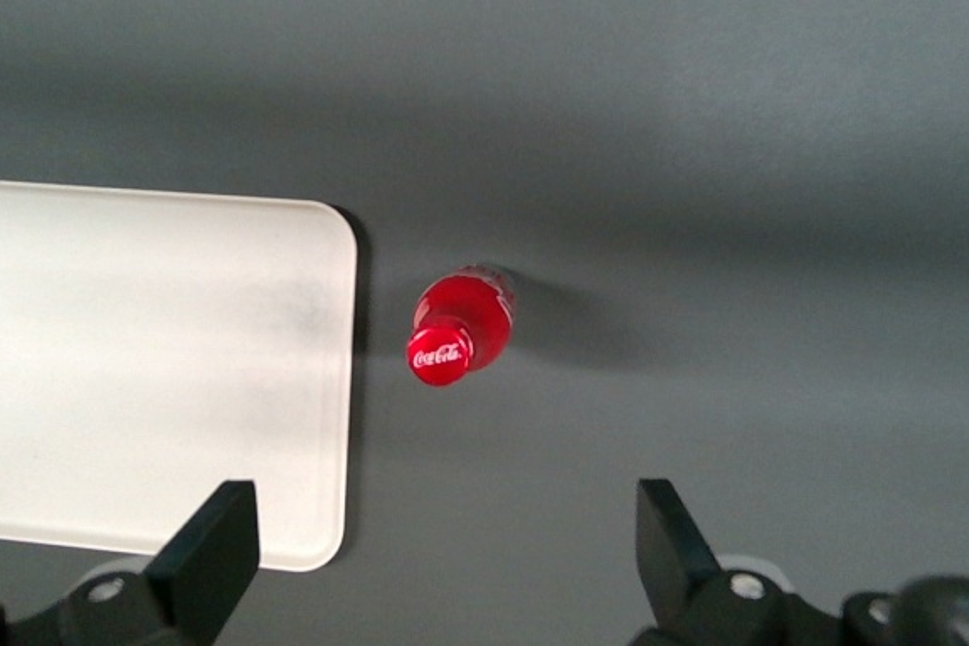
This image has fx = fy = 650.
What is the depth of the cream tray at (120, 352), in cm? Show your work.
True span ≈ 27.1 cm
Opposite edges: (126, 552), (150, 192)
Apparent span = sqrt((150 - 126)^2 + (552 - 192)^2) = 361 px
Depth = focal length * true span / apparent span = 650 * 27.1 / 361 = 48.8 cm
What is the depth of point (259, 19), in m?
0.446
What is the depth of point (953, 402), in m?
0.433
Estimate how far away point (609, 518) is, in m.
0.456
